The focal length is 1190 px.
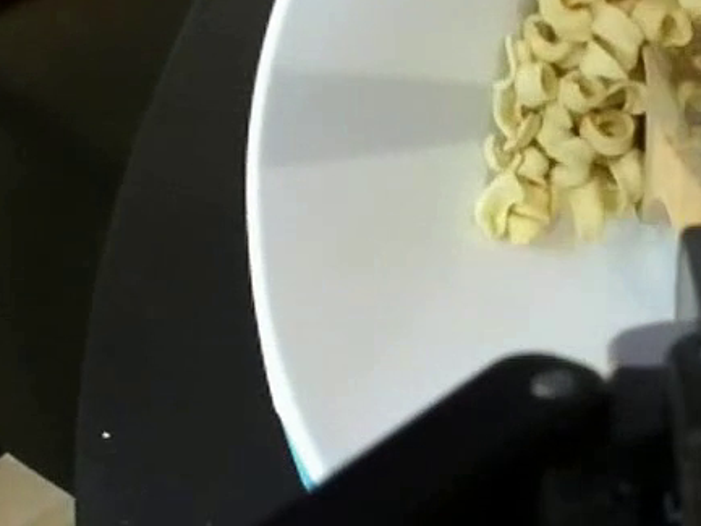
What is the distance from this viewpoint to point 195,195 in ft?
1.741

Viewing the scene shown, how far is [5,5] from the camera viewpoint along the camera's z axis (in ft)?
3.276

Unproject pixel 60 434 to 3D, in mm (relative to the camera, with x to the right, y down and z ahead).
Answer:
(-219, 132, 986)

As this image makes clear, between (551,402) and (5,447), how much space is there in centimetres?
97.1

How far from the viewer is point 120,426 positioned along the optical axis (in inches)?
23.09

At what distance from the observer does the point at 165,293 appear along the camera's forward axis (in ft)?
1.813

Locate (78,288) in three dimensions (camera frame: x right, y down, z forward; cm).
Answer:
(-19.4, 1.8, 92.3)

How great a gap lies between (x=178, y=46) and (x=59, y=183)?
0.419m

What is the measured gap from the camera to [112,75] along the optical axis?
881mm

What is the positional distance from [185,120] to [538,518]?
0.424 meters

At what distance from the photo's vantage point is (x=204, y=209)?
53.1 centimetres

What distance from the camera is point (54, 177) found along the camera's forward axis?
909mm

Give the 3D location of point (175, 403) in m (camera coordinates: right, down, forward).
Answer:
(-0.077, 0.064, 0.569)

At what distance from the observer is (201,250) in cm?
53.8

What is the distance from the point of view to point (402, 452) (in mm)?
112
